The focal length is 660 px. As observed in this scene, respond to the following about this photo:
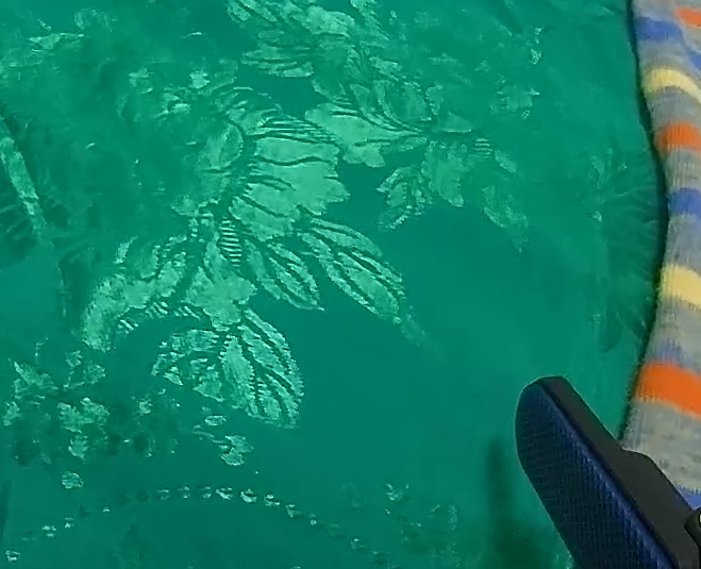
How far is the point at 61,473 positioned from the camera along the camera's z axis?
12.0cm

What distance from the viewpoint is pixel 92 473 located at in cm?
12.1

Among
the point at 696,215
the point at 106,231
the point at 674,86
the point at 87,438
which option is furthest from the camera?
the point at 674,86

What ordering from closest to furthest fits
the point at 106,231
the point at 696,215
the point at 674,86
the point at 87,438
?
the point at 87,438 → the point at 106,231 → the point at 696,215 → the point at 674,86

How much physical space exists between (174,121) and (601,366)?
126 mm

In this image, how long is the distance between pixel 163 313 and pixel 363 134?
73mm

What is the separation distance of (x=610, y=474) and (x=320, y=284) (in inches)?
3.22

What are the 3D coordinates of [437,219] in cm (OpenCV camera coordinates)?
(2.2, -1.6, 16.6)

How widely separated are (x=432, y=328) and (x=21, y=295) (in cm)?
9.4

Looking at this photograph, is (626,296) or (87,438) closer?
(87,438)

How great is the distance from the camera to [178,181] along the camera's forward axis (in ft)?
0.515

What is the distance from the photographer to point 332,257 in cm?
15.5

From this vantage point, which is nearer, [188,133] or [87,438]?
[87,438]

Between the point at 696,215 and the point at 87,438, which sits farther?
the point at 696,215

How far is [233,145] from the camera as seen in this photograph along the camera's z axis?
165 millimetres

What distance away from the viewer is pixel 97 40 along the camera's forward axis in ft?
0.567

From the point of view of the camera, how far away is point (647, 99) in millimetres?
204

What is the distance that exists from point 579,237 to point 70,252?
13.0cm

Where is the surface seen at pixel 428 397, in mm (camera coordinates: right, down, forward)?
(17, 25, 143)

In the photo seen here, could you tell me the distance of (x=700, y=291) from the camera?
0.533ft

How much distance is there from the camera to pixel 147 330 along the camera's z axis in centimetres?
13.8

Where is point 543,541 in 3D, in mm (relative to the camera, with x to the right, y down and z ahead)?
(43, 56, 132)
